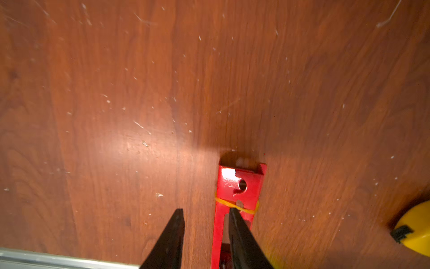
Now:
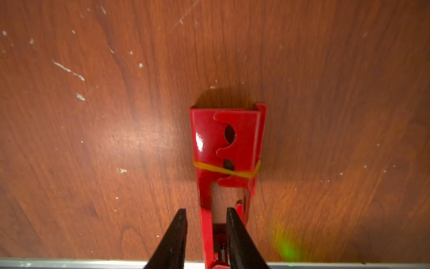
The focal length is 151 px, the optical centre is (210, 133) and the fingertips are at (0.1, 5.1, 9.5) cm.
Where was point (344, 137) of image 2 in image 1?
[315, 191]
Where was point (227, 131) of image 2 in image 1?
[241, 184]
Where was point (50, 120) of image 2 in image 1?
[119, 155]
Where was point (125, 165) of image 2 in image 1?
[163, 191]
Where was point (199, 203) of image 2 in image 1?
[211, 226]
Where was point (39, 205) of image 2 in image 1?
[87, 212]
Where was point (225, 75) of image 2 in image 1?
[242, 144]
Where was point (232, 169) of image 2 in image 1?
[241, 207]
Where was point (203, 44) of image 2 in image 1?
[231, 125]
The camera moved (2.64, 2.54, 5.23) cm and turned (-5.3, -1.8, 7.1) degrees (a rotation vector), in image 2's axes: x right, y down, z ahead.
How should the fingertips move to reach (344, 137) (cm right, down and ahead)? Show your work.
In image 1: (315, 191)
Lens distortion: small, but non-square pixels can throw off triangulation
Depth by eye ≈ 10.6 cm
Right of the camera = (x - centre x) · depth / focal length = (344 - 210) · 10.6 / 151 = 9.4 cm
Down from the camera = (y - centre y) · depth / focal length = (137 - 133) · 10.6 / 151 = 0.3 cm
Offset = (right, down, depth) - fingertips = (9.4, 0.3, 10.6) - (0.1, 5.1, 9.5) = (9.3, -4.8, 1.1) cm
Between the fingers? no
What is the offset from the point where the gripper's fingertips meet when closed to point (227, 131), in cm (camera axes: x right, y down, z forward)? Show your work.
In image 1: (241, 184)
Lens distortion: small, but non-square pixels can throw off triangulation
Depth by eye ≈ 8.6 cm
Right of the camera = (x - centre x) · depth / focal length = (227 - 210) · 8.6 / 151 = 1.0 cm
Down from the camera = (y - centre y) · depth / focal length = (131 - 133) · 8.6 / 151 = -0.1 cm
Offset = (right, down, depth) - fingertips = (1.0, -0.1, 8.6) - (0.1, 5.1, 9.5) = (0.9, -5.2, -0.9) cm
Between the fingers? no
